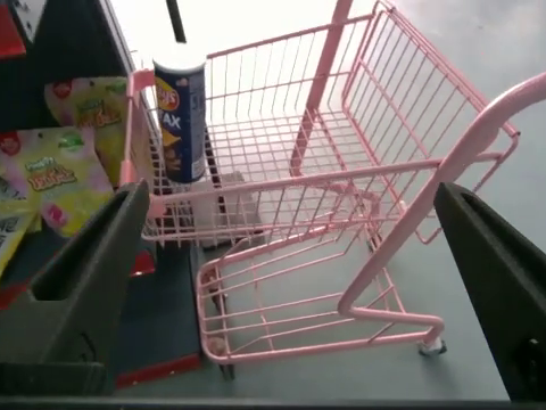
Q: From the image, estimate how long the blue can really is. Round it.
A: Approximately 8 inches
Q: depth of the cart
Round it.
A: Approximately 20 inches
